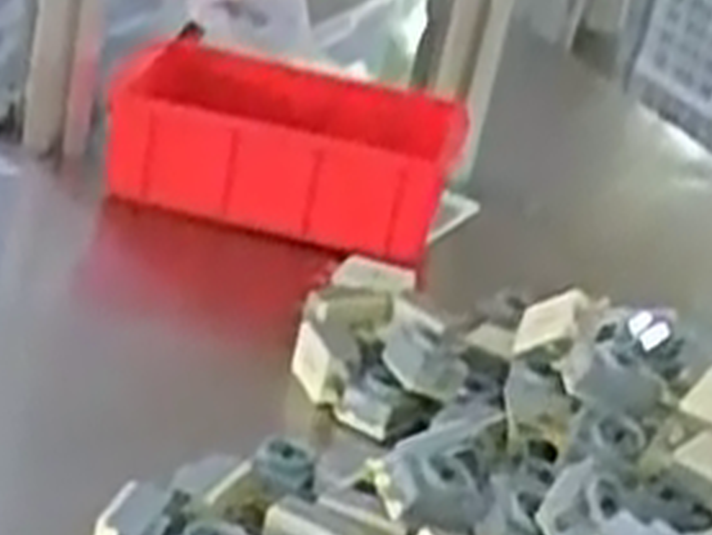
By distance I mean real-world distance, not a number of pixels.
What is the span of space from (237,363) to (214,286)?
51 mm

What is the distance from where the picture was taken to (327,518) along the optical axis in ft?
2.21

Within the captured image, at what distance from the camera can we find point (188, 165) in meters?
1.00

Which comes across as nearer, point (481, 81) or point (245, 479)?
point (245, 479)

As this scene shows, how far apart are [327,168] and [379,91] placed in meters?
0.15

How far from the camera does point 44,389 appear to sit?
103.3 centimetres

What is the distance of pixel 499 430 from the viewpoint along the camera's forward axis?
78.7cm

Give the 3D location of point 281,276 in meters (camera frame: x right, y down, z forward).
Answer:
(-0.044, 0.005, 1.026)

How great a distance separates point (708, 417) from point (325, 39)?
1.540 ft

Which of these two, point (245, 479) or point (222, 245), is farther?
point (222, 245)

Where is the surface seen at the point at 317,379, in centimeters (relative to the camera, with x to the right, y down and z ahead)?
(-1.8, 5.3, 82.4)

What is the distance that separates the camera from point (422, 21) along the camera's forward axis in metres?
1.13

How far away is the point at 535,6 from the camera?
2462 millimetres

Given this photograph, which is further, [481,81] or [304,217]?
[481,81]

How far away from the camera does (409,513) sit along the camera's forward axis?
2.210ft

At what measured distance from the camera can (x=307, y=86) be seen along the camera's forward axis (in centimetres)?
113.3

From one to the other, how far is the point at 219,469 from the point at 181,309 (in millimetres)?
368

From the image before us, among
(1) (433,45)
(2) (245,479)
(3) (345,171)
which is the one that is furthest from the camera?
(1) (433,45)

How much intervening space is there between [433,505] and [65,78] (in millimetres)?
506

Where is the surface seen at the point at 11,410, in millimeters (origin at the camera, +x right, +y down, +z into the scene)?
(-207, 85, 1028)

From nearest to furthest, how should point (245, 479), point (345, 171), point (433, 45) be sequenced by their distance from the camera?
point (245, 479) → point (345, 171) → point (433, 45)

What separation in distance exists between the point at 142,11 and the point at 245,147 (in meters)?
0.25

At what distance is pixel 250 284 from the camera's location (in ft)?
3.37
